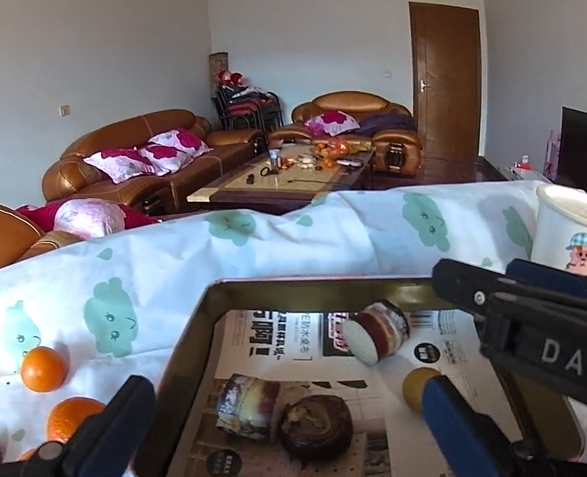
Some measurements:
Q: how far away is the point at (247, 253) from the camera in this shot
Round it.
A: 26 cm
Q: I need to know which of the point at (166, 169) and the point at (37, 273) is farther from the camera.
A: the point at (166, 169)
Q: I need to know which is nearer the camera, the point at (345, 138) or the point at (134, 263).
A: the point at (134, 263)
